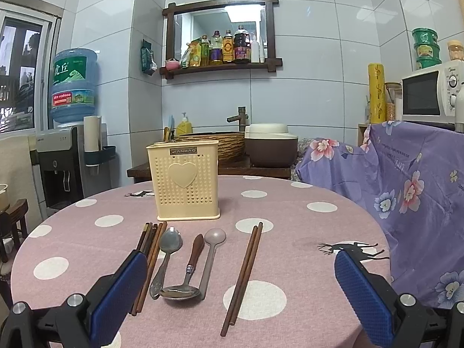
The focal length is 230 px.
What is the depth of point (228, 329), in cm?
19.7
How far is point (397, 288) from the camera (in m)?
0.592
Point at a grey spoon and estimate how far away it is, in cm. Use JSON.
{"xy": [171, 241], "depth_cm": 35.1}
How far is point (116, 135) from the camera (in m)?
1.098
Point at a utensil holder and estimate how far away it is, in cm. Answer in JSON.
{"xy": [184, 170], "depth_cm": 43.8}
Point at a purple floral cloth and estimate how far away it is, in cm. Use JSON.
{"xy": [411, 176], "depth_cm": 70.5}
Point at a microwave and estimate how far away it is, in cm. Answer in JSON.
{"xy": [430, 91], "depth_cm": 66.3}
